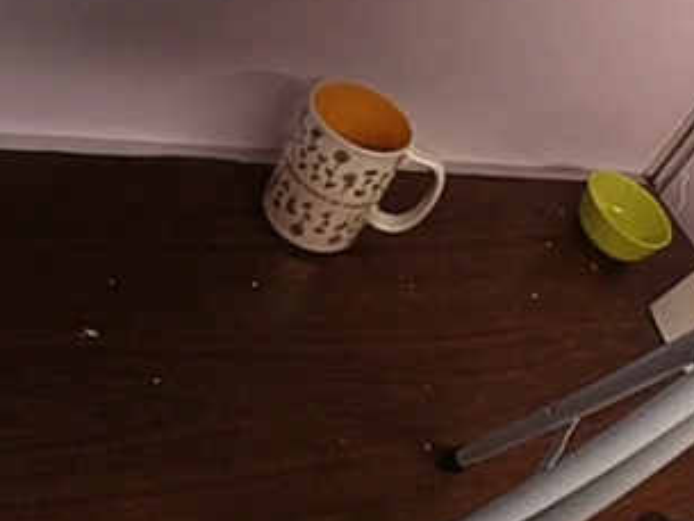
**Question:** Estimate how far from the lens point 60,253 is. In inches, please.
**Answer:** Maybe 20.8 in.

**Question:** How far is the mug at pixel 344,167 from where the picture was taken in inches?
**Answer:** Maybe 22.1 in.

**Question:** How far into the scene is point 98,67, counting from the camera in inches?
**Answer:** Looks like 22.8 in.

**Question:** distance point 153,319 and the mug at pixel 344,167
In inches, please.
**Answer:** 7.0 in or so.

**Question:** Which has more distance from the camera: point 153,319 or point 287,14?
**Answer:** Point 287,14.

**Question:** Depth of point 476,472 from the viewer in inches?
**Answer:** The depth is 21.8 in.

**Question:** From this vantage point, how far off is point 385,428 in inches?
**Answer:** The camera is 21.5 in from point 385,428.

